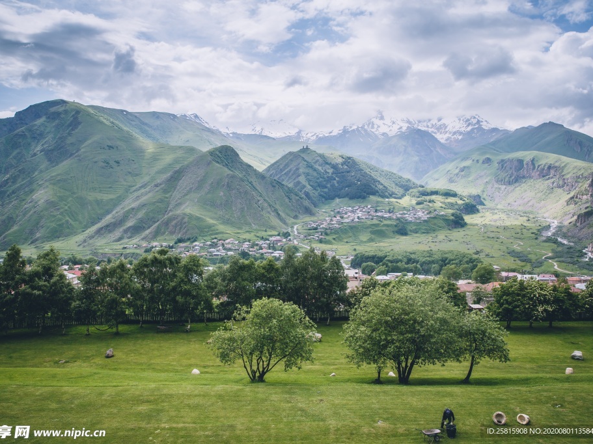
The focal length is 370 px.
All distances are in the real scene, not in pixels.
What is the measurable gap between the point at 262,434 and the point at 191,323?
4908 cm

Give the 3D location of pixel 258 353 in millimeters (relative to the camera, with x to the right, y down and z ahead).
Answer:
(-4259, 14772, 41567)

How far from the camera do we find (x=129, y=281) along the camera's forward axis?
66.8 m

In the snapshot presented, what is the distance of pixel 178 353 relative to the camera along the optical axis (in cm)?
5577

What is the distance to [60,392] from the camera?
34989 millimetres

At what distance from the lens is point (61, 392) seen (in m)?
35.1

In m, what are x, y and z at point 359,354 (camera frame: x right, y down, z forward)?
(6.99, 14.73, 41.10)

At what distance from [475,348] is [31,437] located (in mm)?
41762

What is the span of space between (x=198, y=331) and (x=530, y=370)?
5264 cm

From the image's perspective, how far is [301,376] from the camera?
45964 millimetres

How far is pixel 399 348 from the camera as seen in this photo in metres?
39.4

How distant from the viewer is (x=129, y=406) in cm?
3245

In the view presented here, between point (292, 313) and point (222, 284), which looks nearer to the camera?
point (292, 313)

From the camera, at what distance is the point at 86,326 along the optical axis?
216 feet

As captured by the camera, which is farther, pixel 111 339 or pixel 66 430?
pixel 111 339

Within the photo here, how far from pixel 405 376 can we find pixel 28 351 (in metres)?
51.8

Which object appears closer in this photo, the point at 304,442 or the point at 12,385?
the point at 304,442

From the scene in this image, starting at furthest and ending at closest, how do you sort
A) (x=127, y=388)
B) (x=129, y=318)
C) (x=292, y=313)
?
(x=129, y=318)
(x=292, y=313)
(x=127, y=388)

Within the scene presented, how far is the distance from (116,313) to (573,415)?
62649 mm

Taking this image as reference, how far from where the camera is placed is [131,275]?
228 feet

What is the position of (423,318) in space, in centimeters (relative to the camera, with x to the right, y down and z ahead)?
(1364, 1041, 3987)

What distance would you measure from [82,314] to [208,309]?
2149 centimetres

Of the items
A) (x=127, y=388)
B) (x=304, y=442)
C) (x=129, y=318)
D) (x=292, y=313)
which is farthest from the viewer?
(x=129, y=318)
